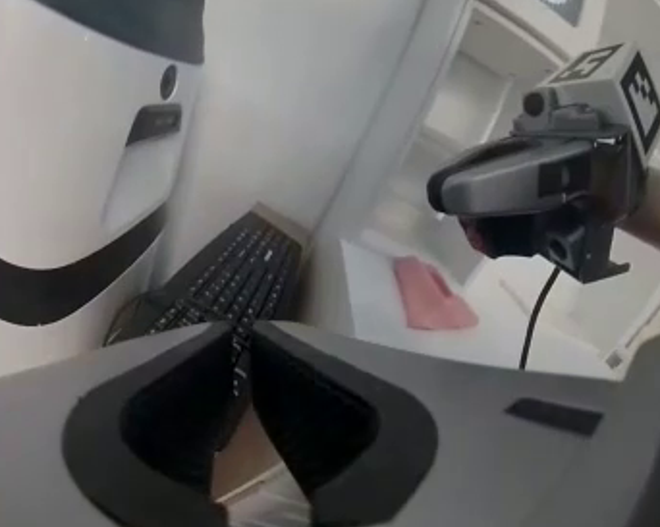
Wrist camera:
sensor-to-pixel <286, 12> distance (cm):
47.7
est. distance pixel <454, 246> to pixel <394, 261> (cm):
21.1
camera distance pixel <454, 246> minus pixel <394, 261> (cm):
12.2
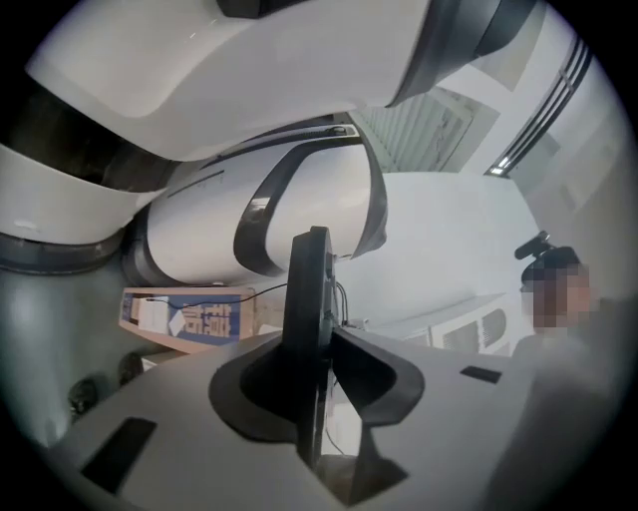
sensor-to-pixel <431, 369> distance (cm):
4.3
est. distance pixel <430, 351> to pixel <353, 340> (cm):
4.0
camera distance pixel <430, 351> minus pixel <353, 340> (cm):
-2.3
